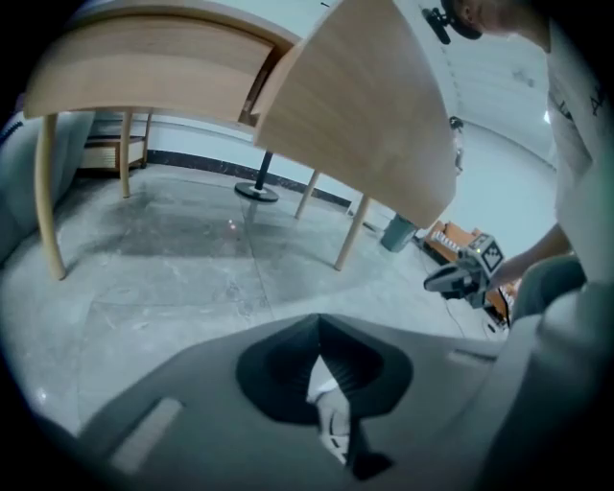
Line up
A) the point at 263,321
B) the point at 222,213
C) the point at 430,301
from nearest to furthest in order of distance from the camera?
1. the point at 263,321
2. the point at 222,213
3. the point at 430,301

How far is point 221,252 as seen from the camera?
0.358 m

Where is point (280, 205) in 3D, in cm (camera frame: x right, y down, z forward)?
(-21.0, -21.8, 85.2)

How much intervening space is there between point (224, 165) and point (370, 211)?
4.244 ft

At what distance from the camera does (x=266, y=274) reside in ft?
1.221

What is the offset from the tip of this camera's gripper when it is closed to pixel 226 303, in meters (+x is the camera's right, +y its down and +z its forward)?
(-0.190, 0.075, 0.148)

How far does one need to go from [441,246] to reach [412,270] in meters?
1.304

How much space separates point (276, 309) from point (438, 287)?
0.359 meters

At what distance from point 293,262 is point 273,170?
992 mm

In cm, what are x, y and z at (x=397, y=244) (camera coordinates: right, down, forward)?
(63.8, 2.0, 103.4)

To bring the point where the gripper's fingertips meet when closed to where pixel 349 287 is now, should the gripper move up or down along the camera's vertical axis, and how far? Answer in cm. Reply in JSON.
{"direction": "down", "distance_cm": 10.6}

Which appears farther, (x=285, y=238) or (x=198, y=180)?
(x=198, y=180)

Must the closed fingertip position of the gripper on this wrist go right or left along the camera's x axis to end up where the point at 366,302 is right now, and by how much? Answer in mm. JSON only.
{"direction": "right", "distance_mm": 161}

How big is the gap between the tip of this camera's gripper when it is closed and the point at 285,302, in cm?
24.9

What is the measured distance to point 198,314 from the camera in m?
0.210

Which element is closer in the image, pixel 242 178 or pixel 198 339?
pixel 198 339

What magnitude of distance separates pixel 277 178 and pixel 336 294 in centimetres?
112.5

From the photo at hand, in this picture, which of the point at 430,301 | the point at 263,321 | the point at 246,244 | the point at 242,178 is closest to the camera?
the point at 263,321

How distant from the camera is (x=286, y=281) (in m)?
0.384

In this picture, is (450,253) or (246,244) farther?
(450,253)

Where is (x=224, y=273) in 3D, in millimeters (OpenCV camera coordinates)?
(-219, 79, 313)

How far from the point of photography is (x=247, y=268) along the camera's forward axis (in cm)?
35.9

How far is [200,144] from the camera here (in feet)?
2.392

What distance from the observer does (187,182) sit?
0.584 metres

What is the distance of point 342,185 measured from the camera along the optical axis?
1.584 metres

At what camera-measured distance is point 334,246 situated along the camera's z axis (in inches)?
27.42

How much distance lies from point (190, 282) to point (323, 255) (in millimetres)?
453
